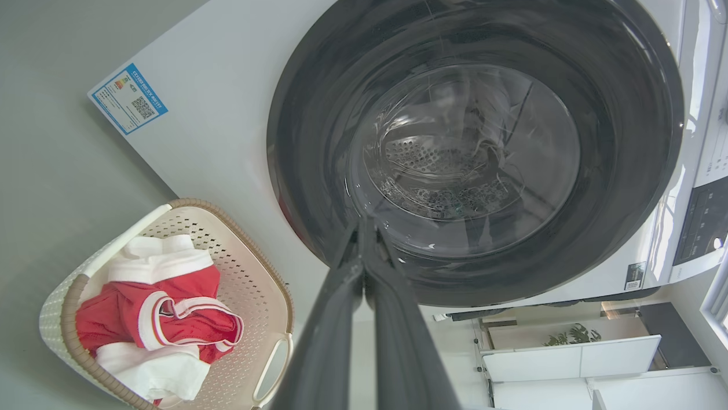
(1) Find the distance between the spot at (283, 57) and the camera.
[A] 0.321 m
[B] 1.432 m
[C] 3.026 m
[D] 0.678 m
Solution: A
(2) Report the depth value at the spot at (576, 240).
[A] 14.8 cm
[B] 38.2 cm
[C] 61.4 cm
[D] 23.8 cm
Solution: B
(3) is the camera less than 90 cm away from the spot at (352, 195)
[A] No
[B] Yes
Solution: B
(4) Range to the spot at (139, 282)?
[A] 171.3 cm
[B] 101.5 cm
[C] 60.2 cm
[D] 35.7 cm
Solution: D
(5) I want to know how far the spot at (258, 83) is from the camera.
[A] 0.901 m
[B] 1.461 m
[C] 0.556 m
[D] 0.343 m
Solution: D
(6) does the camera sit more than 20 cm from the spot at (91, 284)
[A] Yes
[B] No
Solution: A
